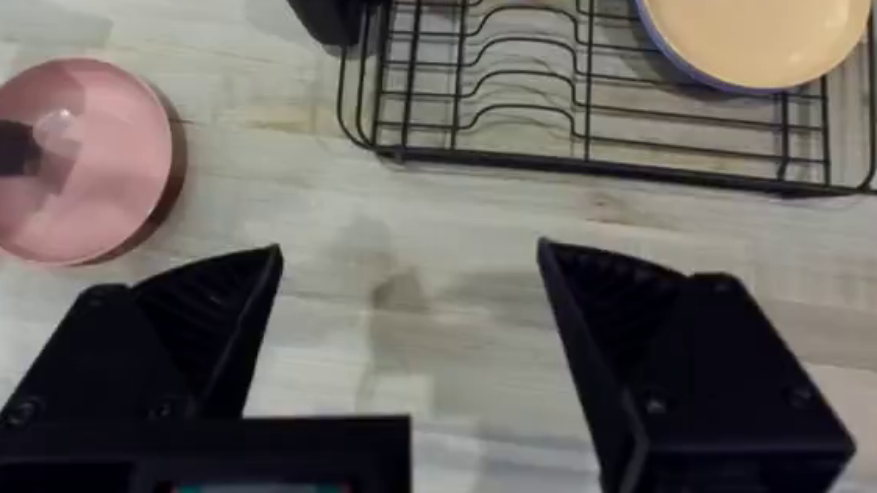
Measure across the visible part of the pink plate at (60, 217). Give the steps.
Physical size ≈ 17.4 cm
Edge pixels: (47, 265), (96, 61)
Size in the image = sqrt((96 - 47)^2 + (265 - 61)^2) = 210 px
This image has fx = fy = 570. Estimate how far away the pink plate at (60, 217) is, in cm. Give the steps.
Depth = focal length * physical size / size in the image = 570 * 17.4 / 210 = 47.2 cm
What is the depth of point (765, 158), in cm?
47.2
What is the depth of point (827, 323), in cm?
45.0
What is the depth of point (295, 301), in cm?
46.5
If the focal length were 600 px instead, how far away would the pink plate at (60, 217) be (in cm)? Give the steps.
Depth = focal length * physical size / size in the image = 600 * 17.4 / 210 = 49.7 cm
